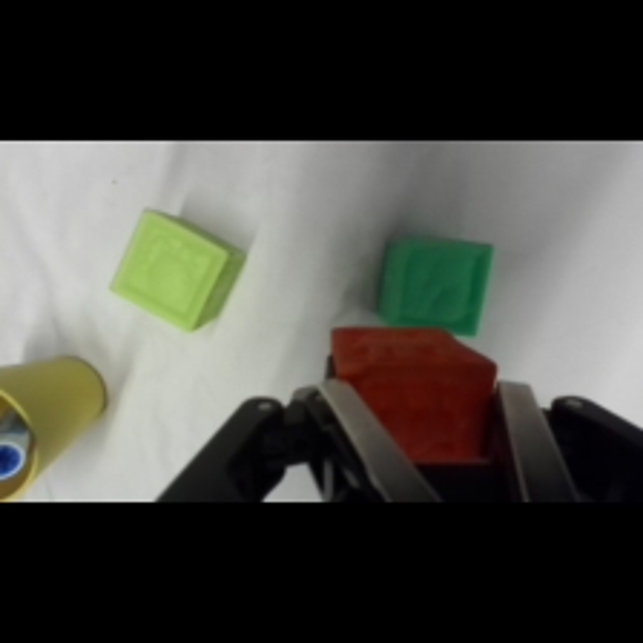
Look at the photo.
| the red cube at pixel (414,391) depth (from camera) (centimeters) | 12.0 |
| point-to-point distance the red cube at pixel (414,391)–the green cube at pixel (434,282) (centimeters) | 10.1 |
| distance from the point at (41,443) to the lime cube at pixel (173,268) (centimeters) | 12.3 |
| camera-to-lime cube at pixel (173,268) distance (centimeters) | 20.7 |
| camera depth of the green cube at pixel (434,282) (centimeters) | 20.2 |
